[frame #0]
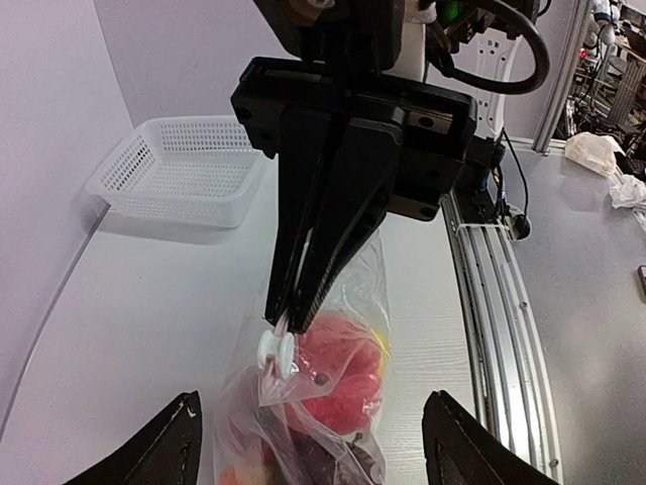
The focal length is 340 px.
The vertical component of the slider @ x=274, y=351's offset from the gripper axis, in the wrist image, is 3 millimetres up.
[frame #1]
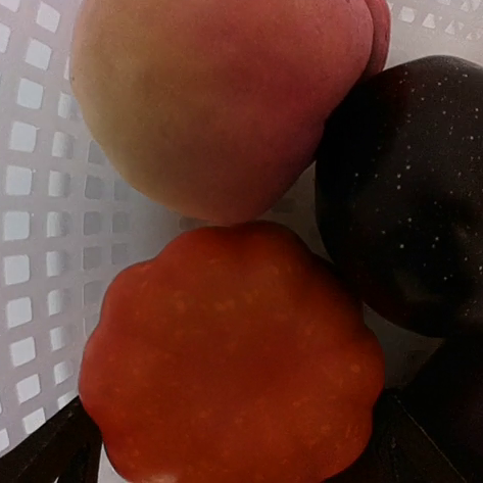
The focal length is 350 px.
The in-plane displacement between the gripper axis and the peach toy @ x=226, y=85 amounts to 2 millimetres left and 87 millimetres up.
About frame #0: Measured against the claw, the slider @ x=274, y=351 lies left.
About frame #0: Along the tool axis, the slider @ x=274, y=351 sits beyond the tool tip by 24 millimetres.
